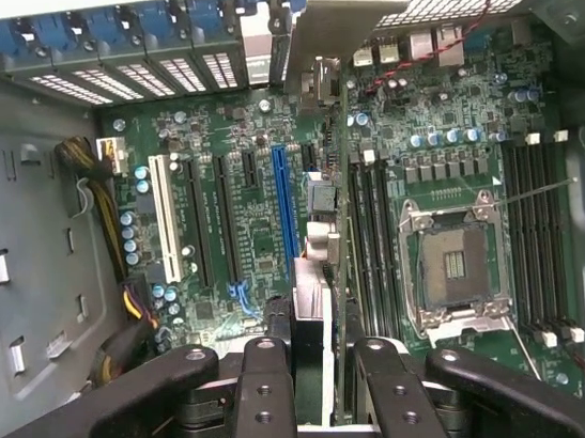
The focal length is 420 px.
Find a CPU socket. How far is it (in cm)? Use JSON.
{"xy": [449, 265], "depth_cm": 30.5}
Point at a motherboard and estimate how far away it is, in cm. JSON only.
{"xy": [241, 238], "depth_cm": 29.7}
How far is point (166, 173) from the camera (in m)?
0.284
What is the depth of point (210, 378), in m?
0.098
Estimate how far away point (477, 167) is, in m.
0.298
